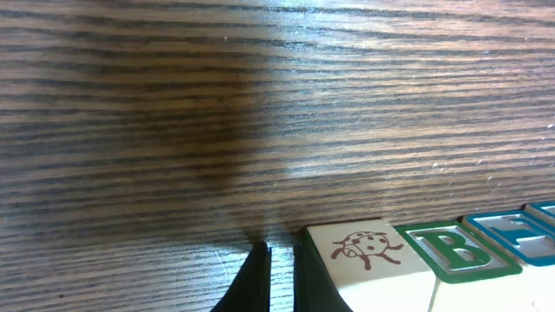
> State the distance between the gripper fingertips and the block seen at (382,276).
0.034 m
